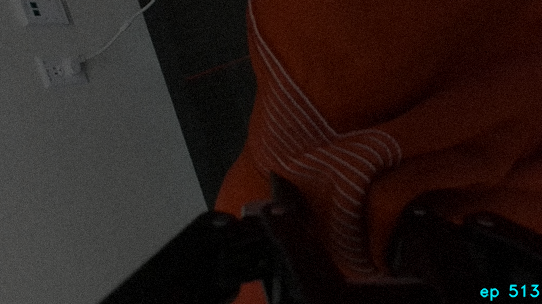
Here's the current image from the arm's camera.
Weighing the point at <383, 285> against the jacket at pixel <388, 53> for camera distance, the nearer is the point at <383, 285>.
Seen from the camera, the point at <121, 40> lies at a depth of 112.3 centimetres.
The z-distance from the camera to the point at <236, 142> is 130.4 centimetres.
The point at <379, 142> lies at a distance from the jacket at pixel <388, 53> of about 3.3 centimetres.
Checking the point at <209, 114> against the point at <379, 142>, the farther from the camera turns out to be the point at <209, 114>.
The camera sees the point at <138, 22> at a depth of 119.3 centimetres.
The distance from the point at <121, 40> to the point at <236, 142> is 47.3 centimetres.
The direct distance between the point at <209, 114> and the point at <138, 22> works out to 36.3 centimetres.
